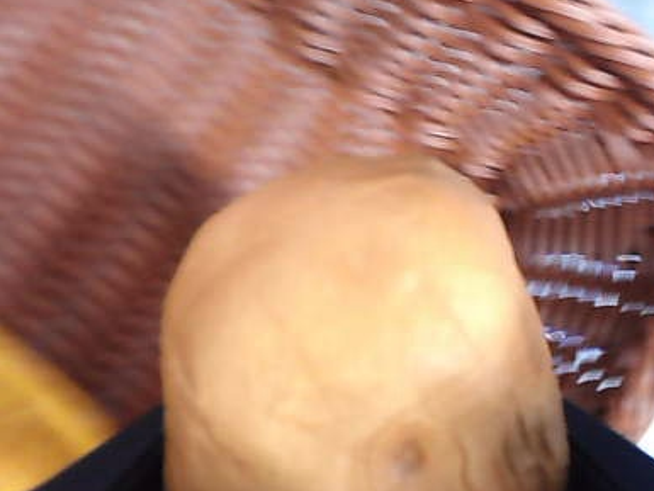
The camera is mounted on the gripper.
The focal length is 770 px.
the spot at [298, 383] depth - 9 centimeters
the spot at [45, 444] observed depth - 21 centimeters
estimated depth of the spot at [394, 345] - 9 centimeters
